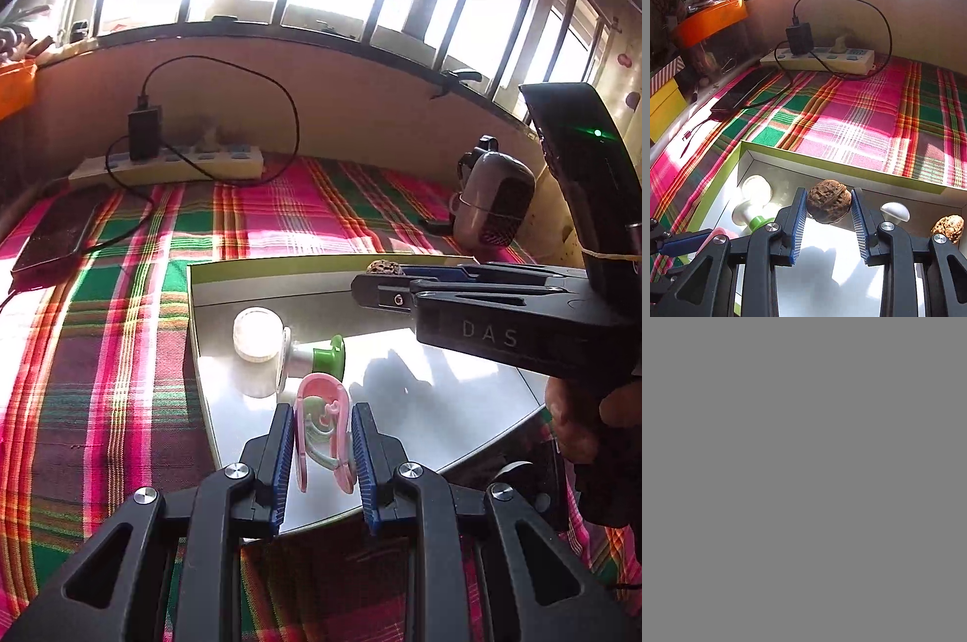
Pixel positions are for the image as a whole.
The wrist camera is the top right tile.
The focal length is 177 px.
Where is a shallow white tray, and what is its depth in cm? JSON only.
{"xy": [843, 169], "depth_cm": 14.5}
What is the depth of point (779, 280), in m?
0.116
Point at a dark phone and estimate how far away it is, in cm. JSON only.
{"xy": [742, 94], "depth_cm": 28.9}
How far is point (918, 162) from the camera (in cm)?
17.2
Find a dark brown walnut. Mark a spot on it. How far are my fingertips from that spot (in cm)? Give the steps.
Where the fingertips would meet: pixel (828, 197), depth ≈ 12.9 cm
Dark brown walnut: pixel (828, 201), depth ≈ 10.6 cm
Forward = object depth − fingertip depth = 10.6 − 12.9 = -2.3 cm
Right of the fingertips ≈ 0.0 cm
Down from the fingertips ≈ -0.4 cm
Total distance = √(forward² + right² + down²) = √((-2.3)² + 0.0² + (-0.4)²) = 2.3 cm
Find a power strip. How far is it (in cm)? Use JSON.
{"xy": [842, 65], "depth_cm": 29.4}
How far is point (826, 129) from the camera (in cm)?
21.7
